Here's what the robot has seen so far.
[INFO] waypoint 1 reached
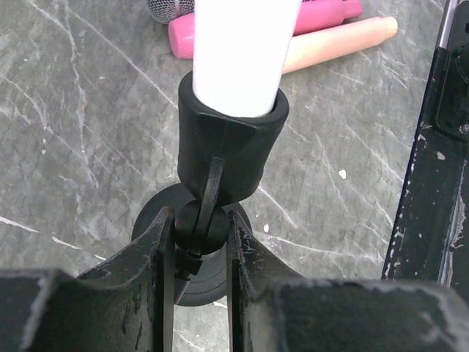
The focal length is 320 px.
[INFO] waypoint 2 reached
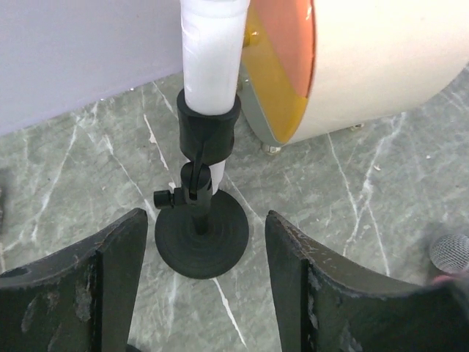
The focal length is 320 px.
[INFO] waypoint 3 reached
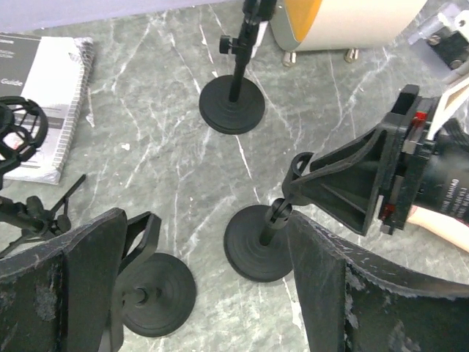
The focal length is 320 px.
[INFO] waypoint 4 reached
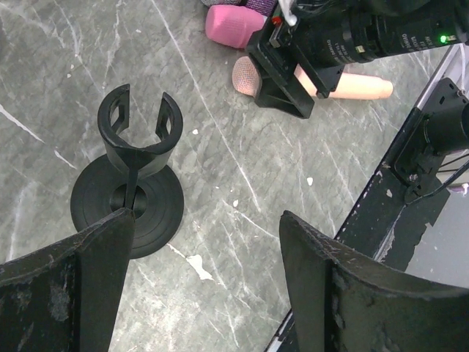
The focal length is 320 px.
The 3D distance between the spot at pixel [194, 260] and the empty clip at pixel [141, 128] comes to 156 millimetres.
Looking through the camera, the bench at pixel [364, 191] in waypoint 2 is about 423 millimetres away.
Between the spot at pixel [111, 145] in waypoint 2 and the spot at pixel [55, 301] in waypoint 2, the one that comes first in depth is the spot at pixel [55, 301] in waypoint 2.
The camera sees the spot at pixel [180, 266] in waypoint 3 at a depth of 444 millimetres.
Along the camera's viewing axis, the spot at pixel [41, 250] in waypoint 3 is 92 millimetres out.
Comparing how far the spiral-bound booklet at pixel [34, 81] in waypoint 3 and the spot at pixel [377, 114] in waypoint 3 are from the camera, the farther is the spot at pixel [377, 114] in waypoint 3.
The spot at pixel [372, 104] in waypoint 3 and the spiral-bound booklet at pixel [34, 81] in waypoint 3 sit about 591 millimetres from each other.
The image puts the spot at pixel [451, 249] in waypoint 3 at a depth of 515 millimetres.
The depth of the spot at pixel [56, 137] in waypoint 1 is 294 millimetres.
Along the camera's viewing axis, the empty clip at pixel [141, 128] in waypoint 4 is 342 millimetres out.
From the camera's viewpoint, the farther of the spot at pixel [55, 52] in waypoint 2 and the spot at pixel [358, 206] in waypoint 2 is the spot at pixel [358, 206] in waypoint 2.
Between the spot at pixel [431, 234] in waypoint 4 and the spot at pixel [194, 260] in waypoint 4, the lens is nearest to the spot at pixel [194, 260] in waypoint 4.
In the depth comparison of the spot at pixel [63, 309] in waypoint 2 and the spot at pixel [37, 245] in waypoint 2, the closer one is the spot at pixel [63, 309] in waypoint 2.
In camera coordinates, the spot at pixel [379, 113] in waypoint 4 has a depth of 469 millimetres.
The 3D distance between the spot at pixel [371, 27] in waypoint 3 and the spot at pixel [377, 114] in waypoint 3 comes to 156 millimetres.
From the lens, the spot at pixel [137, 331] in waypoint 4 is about 316 millimetres away.
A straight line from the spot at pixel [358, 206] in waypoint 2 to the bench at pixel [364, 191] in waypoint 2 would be 25 millimetres long.
